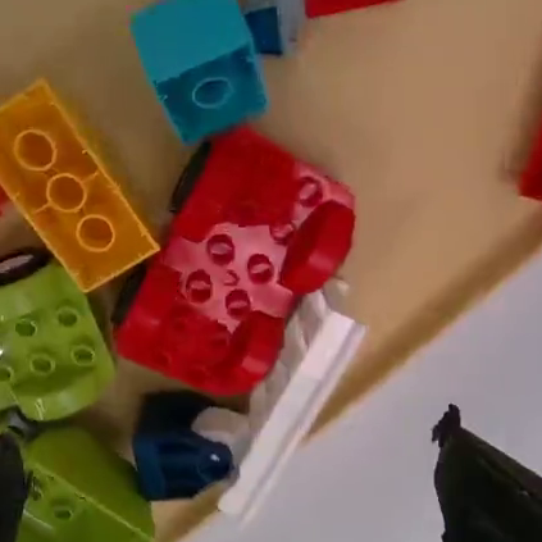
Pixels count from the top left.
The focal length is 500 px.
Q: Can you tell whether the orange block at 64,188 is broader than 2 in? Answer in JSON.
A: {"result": false}
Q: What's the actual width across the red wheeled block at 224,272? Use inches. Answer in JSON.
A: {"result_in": 2.1}
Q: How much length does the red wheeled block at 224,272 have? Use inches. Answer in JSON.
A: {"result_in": 3.7}
